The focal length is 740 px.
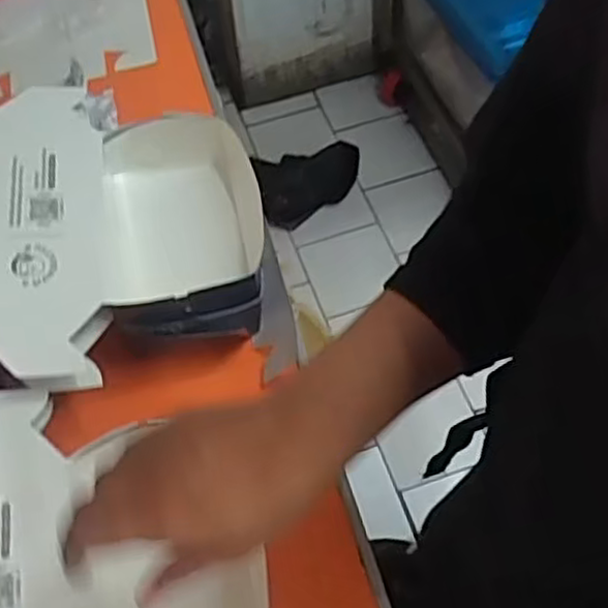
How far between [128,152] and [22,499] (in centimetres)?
30.5

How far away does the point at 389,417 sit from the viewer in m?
0.376

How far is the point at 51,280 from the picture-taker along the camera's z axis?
21.89 inches

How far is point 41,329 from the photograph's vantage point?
1.751ft

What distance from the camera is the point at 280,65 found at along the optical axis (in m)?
1.759

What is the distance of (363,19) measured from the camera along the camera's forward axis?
5.700ft

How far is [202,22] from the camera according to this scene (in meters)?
1.269

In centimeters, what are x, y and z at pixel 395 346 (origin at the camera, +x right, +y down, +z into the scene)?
(4.6, 2.2, 37.1)

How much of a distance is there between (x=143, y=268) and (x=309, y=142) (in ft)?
4.459

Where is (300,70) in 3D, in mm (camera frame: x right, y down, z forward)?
(-9, -559, 1796)

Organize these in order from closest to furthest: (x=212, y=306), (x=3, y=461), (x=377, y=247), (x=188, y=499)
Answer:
(x=188, y=499), (x=3, y=461), (x=212, y=306), (x=377, y=247)

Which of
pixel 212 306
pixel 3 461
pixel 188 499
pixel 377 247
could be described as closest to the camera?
pixel 188 499

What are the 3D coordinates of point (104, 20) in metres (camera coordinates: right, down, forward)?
(-0.225, -0.320, 0.847)

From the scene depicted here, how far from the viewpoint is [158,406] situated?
61.0 cm

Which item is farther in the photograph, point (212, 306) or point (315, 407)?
point (212, 306)

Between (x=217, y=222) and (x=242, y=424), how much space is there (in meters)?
0.298

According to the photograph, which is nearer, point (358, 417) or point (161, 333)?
point (358, 417)

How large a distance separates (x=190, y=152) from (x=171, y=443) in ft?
1.167

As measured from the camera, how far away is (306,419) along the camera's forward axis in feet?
1.188

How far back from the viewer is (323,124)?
1.878m

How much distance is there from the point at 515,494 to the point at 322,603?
0.752 meters

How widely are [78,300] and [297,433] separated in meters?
0.259

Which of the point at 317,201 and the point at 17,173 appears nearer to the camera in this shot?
the point at 17,173
